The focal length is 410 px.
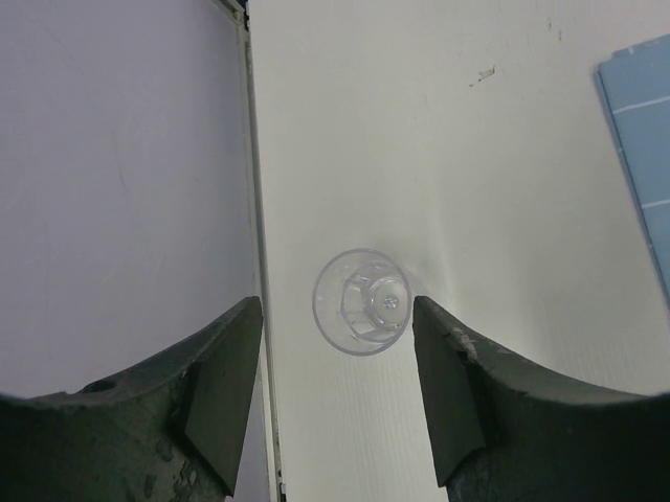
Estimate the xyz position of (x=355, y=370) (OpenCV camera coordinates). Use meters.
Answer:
(0.014, 0.122, 0.412)

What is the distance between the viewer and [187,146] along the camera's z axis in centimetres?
47.9

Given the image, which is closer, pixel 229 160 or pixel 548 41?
pixel 548 41

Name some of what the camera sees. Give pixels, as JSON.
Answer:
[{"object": "clear glass", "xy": [360, 302]}]

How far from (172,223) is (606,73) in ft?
1.435

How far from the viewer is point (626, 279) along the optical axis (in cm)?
32.1

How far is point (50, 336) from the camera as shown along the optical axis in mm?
310

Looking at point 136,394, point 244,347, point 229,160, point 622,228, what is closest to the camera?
point 136,394

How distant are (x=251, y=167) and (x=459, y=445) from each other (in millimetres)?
507

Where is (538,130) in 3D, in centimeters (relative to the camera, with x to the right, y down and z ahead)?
(17.7, -10.8, 36.5)

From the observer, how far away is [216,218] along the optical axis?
502 millimetres

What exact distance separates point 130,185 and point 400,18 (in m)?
0.334

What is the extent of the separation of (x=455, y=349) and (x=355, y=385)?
0.337m

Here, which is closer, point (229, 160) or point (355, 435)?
point (355, 435)

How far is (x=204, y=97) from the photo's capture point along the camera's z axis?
522mm

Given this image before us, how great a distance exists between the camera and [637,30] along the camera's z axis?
1.119 feet

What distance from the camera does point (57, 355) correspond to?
0.312 metres

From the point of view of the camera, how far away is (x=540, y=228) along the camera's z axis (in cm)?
35.4
